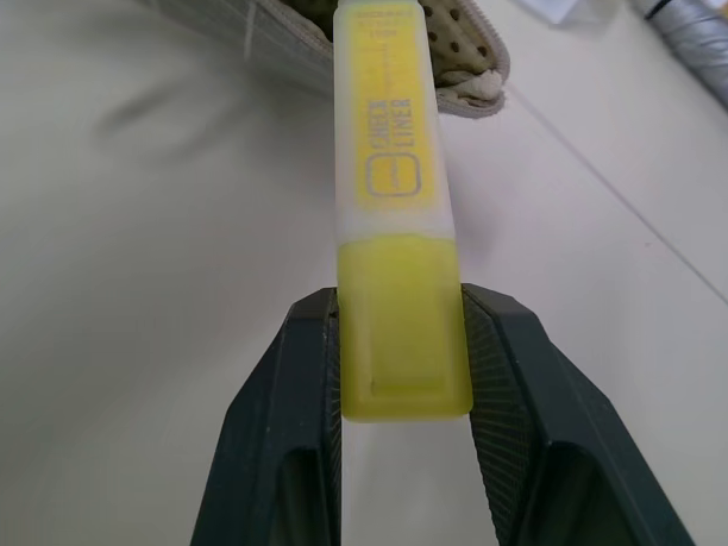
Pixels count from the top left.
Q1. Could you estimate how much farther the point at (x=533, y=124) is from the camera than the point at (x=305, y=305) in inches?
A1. 9.1 inches

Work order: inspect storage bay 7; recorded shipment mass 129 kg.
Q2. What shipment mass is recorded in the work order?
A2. 129 kg

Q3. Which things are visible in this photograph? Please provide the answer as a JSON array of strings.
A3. ["highlighter", "dark gripper jaws", "zippered pouch with a dotted lining", "white surface", "silver object with a dark band"]

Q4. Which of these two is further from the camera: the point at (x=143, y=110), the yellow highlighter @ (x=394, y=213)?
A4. the point at (x=143, y=110)

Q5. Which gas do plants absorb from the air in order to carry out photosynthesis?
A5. Plants absorb carbon dioxide from the air for photosynthesis.

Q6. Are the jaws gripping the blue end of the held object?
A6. The end of the object between the jaws is yellow, not blue.

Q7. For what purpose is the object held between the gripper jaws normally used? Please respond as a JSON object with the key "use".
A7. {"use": "marking or emphasising text on paper"}

